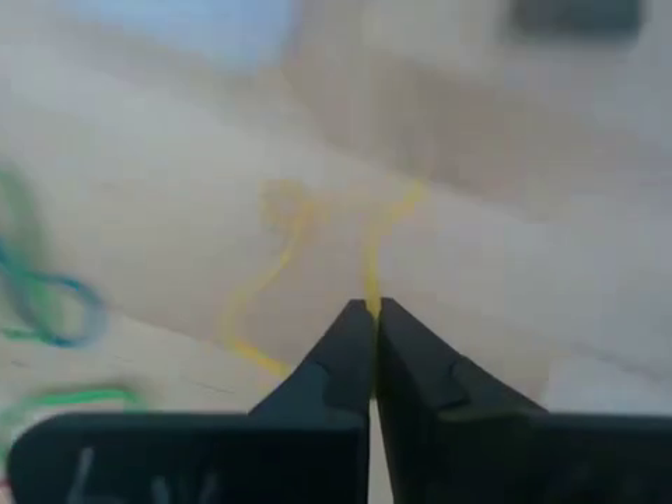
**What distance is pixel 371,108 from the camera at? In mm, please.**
190

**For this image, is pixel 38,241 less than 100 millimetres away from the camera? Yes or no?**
No.

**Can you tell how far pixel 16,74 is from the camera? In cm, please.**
18.4

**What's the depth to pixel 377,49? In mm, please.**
188

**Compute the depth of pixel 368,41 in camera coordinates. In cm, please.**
18.8

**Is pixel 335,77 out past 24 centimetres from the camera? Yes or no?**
No.

